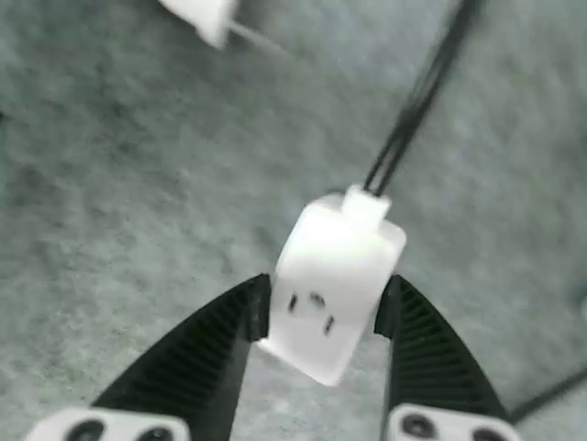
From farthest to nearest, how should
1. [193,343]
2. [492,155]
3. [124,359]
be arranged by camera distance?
1. [124,359]
2. [492,155]
3. [193,343]

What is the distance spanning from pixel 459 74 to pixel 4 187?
0.13 meters

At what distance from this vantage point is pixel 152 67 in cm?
10.6

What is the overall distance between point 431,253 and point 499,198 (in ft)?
0.08

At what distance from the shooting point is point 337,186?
0.12m

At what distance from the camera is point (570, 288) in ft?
0.44

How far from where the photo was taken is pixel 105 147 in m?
0.11

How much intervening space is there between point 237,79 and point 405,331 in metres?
0.08

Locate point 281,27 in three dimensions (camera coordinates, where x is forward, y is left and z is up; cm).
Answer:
(10.2, 0.5, 4.8)

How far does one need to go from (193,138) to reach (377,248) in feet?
0.19

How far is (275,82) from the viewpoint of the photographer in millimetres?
107

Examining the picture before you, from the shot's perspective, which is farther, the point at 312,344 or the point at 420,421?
the point at 312,344

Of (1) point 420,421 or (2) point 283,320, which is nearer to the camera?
(1) point 420,421

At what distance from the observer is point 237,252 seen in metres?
0.13

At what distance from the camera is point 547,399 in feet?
0.51

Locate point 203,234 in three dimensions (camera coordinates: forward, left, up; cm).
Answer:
(12.5, 3.0, -0.4)

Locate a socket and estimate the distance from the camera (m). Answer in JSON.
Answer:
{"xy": [338, 253], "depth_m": 0.114}

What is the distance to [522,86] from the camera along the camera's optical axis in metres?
0.11
